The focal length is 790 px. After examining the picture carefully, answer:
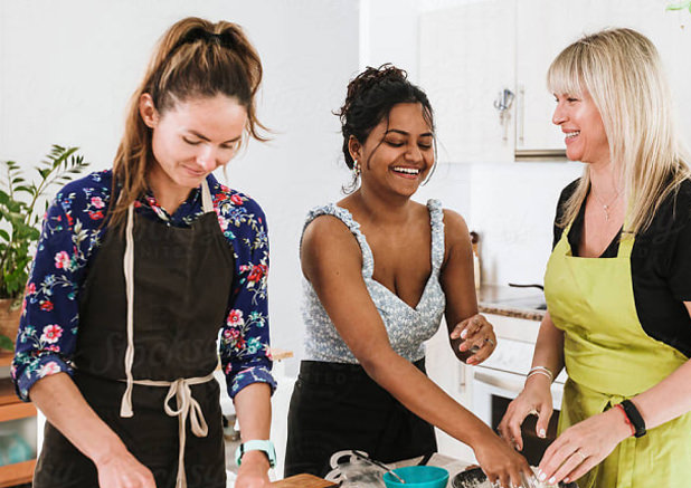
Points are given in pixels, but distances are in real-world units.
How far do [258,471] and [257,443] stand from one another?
5 cm

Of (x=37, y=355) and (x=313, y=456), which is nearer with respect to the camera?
(x=37, y=355)

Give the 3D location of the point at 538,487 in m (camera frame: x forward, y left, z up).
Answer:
(1.15, -0.28, -0.36)

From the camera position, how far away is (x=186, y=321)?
115 centimetres

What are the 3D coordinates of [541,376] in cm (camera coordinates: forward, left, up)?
(141, -35, -24)

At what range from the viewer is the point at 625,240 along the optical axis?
4.19 feet

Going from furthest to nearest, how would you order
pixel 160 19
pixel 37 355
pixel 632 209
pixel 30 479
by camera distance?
1. pixel 160 19
2. pixel 30 479
3. pixel 632 209
4. pixel 37 355

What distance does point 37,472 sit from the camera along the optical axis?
3.86 ft

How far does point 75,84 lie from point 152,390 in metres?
2.63

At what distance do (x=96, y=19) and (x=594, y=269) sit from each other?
2.87 meters

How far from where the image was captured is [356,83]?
1.53 m

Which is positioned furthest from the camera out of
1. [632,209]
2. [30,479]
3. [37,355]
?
[30,479]

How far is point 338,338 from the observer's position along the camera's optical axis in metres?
1.48

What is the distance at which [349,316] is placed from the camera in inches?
53.2

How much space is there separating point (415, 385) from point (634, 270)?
1.31 feet

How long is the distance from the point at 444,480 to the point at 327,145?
3.22 meters

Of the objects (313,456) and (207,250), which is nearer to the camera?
(207,250)

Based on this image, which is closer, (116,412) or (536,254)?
(116,412)

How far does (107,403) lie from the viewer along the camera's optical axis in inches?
44.6

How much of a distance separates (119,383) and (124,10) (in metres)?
2.84

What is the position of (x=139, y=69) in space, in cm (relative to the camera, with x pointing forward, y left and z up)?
(363, 95, 81)

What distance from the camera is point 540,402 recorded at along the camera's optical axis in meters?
1.36

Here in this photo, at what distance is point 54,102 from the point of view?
339 cm
